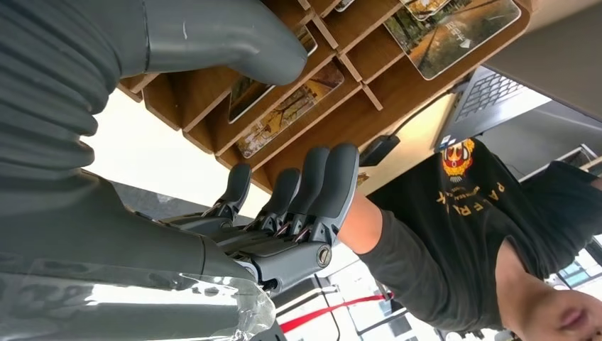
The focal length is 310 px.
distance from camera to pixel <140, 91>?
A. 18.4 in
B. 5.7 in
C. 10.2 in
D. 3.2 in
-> B. 5.7 in
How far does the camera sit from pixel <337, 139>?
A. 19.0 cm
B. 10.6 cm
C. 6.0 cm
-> A. 19.0 cm
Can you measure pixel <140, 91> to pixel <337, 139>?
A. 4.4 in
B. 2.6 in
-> A. 4.4 in
